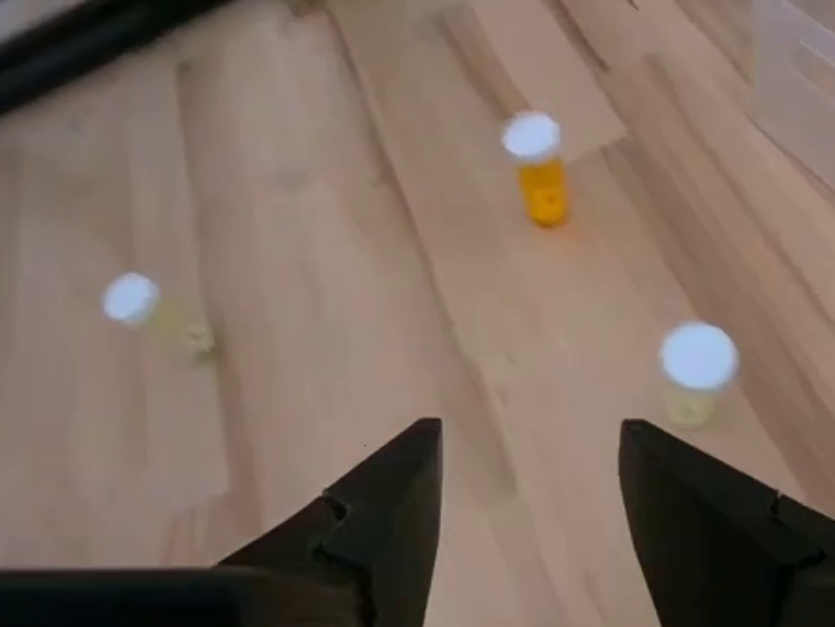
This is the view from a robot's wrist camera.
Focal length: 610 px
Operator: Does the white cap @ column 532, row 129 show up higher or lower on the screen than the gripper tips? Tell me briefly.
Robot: The white cap @ column 532, row 129 is higher in the image.
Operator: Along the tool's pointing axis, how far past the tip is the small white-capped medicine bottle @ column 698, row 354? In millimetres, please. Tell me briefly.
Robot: 105 mm forward.
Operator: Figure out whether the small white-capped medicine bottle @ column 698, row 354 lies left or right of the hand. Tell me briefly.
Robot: Should be right.
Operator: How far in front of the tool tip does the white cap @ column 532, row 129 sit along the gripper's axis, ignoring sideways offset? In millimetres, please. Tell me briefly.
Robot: Around 202 mm forward.
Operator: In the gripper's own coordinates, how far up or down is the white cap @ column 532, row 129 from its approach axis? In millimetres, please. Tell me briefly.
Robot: 48 mm up.
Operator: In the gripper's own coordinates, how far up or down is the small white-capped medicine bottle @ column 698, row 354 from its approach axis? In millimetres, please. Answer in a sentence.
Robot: Go 26 mm down.
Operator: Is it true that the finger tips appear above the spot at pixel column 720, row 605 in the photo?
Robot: Yes.
